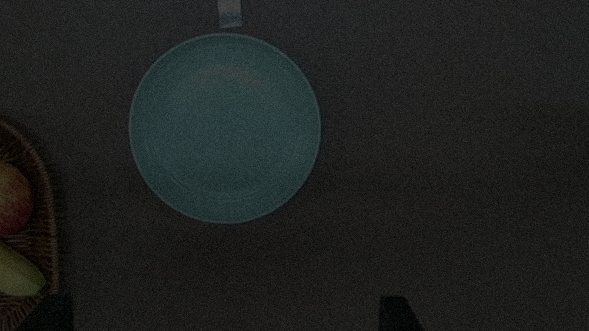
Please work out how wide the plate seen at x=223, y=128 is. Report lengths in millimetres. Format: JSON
{"value_mm": 196}
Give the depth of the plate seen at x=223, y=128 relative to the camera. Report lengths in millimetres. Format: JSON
{"value_mm": 548}
